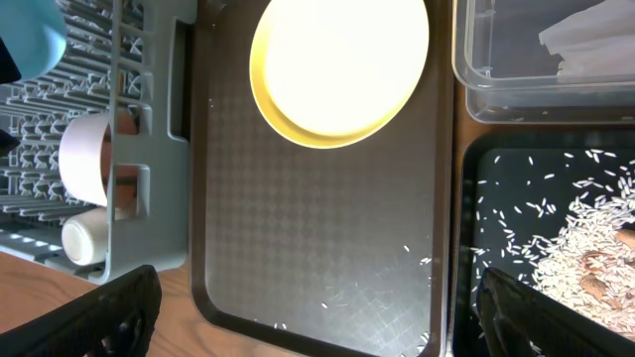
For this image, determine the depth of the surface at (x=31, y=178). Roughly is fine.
Roughly 585 millimetres.
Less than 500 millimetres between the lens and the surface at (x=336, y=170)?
Yes.
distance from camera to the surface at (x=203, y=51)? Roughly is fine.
Roughly 406 millimetres.
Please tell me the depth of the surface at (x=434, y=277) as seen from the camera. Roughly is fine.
Roughly 280 millimetres.
